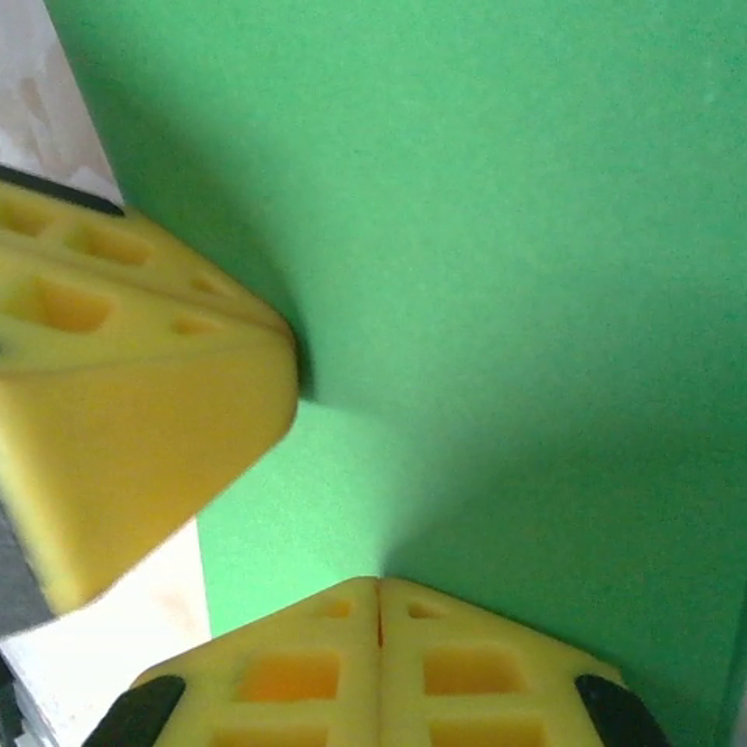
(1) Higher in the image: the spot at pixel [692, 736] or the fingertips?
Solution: the fingertips
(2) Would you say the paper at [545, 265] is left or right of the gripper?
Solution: right
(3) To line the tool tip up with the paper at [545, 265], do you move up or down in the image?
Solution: up
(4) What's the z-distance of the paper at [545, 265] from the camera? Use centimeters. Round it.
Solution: 6 centimeters
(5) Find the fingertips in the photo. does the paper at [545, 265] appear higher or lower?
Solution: higher
